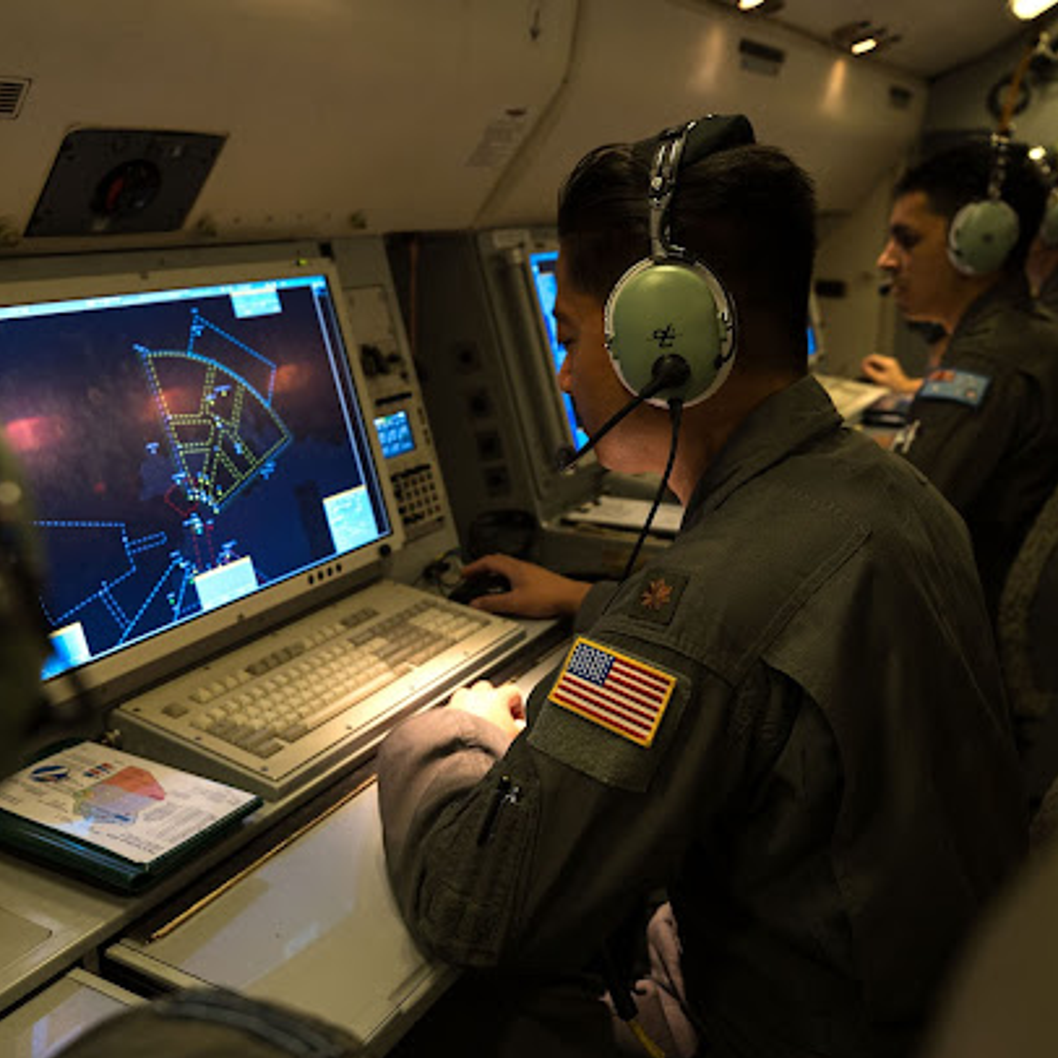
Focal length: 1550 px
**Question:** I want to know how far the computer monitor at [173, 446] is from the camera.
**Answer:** 5.4 feet.

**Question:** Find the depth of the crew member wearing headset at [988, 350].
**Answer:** 7.5 feet.

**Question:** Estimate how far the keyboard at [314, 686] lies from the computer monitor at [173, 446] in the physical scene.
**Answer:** 1.0 feet.

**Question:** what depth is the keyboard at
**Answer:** 5.2 feet.

